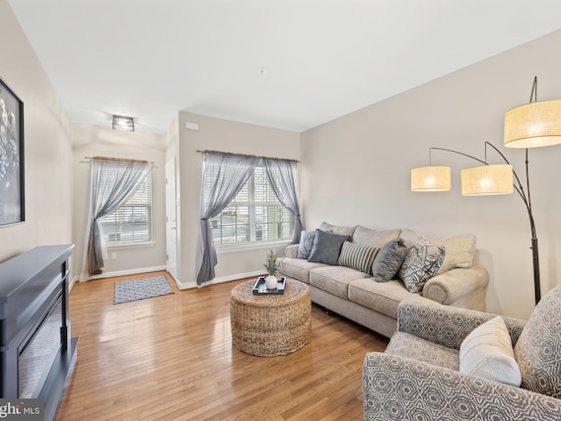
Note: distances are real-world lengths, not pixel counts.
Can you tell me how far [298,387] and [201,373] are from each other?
30.0 inches

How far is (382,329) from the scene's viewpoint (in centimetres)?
237

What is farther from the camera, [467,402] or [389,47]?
[389,47]

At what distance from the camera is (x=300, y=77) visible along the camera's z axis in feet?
9.39

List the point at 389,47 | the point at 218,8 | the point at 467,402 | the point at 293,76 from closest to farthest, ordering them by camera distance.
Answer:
the point at 467,402, the point at 218,8, the point at 389,47, the point at 293,76

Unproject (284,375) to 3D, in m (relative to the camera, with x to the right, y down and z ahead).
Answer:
(0.03, 1.26, 1.99)

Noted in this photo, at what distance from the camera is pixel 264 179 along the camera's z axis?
4.75 meters

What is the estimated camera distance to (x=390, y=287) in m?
2.42

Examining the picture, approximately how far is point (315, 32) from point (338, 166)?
2301 mm

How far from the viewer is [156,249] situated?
5.04m

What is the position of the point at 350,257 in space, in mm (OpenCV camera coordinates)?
(862, 578, 3146)

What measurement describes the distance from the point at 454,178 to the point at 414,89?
3.93 feet

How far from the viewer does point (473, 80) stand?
8.39ft

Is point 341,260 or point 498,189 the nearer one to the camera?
point 498,189

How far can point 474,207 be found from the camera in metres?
2.58

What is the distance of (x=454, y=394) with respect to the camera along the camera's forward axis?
3.02 feet

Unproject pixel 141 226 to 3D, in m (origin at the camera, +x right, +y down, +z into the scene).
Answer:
(-2.58, 0.29, 4.97)

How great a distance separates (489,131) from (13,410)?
3.81m

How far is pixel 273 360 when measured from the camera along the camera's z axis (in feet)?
7.18

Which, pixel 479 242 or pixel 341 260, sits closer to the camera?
pixel 479 242

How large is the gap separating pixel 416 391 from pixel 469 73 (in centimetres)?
300

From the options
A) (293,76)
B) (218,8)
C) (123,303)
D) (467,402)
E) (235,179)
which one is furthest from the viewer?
(235,179)

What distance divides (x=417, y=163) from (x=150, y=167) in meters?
4.47
